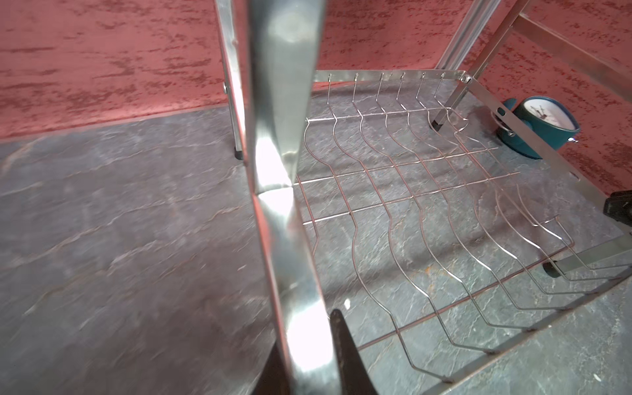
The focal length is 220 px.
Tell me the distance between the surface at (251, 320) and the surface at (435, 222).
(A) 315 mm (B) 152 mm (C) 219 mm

(C)

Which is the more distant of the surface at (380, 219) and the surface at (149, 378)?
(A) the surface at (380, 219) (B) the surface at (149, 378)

(A)

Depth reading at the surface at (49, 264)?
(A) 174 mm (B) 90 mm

(A)

